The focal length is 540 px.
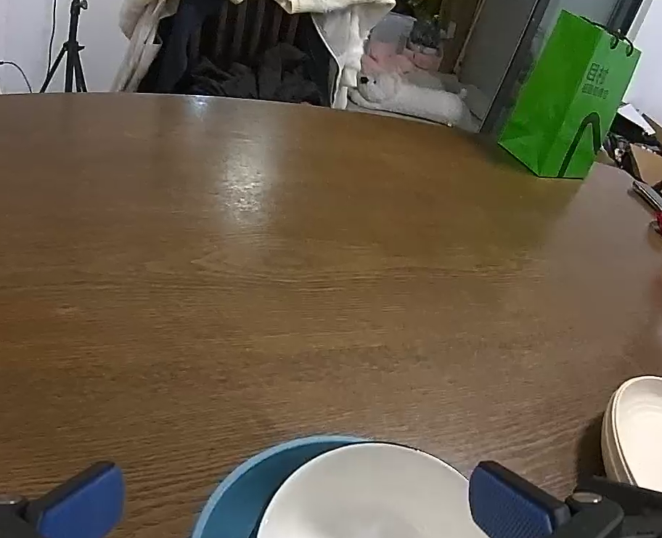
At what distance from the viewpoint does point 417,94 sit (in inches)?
123.46

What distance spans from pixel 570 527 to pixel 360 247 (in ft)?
1.468

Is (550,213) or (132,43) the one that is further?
(132,43)

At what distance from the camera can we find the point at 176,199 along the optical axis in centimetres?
49.4

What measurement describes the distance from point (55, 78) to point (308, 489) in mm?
1748

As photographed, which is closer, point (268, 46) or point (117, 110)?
point (117, 110)

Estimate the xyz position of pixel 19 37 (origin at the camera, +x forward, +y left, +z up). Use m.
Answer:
(1.399, 0.953, 0.763)

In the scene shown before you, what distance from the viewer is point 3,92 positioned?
1.360 metres

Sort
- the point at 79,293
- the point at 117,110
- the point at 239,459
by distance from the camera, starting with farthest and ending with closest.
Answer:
the point at 117,110
the point at 79,293
the point at 239,459

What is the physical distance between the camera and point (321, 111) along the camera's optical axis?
0.764 meters

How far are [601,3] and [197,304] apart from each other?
118.84 inches

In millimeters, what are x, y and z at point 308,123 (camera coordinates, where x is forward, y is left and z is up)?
(716, 29, 197)

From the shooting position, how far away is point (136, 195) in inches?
18.99

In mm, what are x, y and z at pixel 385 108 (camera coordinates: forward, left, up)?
(3032, -319, 926)

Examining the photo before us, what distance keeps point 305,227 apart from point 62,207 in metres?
0.227

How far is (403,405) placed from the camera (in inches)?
15.12

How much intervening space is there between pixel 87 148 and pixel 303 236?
249 mm

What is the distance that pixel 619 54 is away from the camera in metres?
0.763

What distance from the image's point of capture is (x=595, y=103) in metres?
0.817

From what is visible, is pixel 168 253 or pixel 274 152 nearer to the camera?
pixel 168 253

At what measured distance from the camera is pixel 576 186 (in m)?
0.891

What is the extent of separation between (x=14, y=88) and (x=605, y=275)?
1609 millimetres

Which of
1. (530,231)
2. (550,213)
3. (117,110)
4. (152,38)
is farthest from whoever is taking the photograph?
(152,38)
